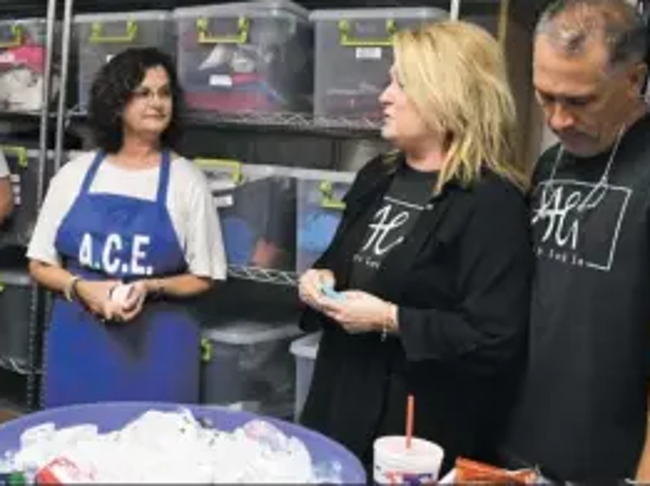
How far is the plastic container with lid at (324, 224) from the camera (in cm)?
269.3
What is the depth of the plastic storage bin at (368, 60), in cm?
261.1
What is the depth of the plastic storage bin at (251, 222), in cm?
278.3
